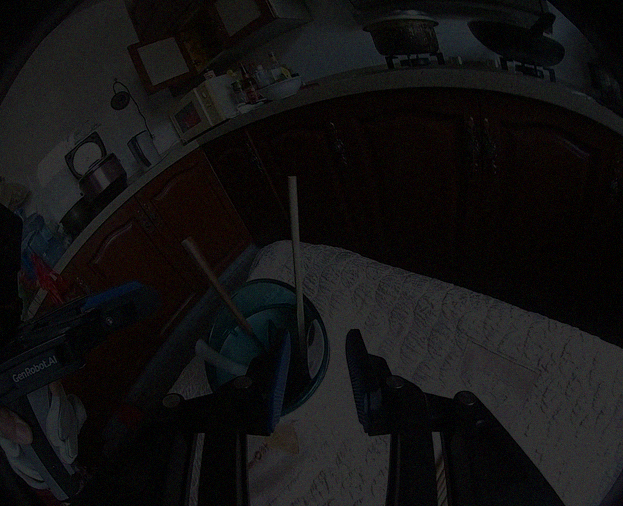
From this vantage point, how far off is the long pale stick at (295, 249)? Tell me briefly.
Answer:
Looks like 18 cm.
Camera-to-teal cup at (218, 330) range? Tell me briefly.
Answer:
Approximately 23 cm.
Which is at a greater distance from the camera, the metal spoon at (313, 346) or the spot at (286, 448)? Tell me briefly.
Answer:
The spot at (286, 448) is deeper.
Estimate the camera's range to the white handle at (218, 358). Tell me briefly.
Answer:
I'd estimate 20 cm.
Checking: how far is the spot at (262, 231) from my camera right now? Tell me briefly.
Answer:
I'd say 134 cm.
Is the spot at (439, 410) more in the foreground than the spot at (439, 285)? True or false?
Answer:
true
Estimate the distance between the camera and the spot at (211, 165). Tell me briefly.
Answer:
About 108 cm.
